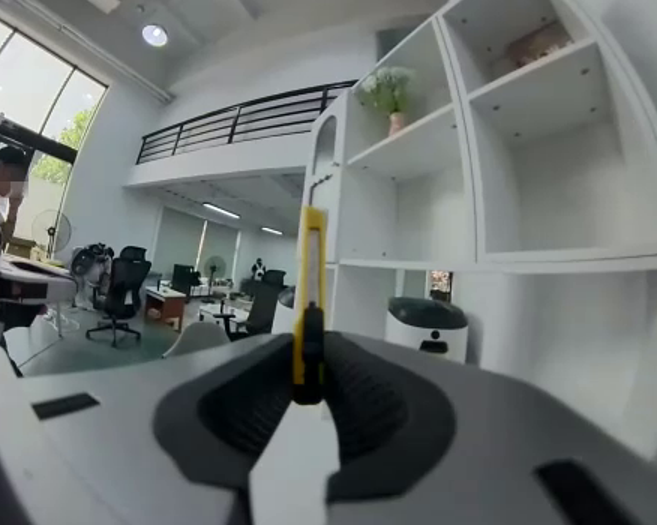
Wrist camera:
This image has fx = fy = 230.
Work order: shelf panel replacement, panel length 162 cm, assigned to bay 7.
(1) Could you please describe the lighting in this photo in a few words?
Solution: Bright, with daylight and ceiling lights
(2) Depth order question: does the point at (111,185) come after the knife at (308,302) going away from the camera? (Y/N)
Solution: Y.
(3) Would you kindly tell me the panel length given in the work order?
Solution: The panel length given is 162 cm.
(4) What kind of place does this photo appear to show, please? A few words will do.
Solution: A modern open-plan office
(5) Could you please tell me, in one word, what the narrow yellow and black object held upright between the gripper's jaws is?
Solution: Knife
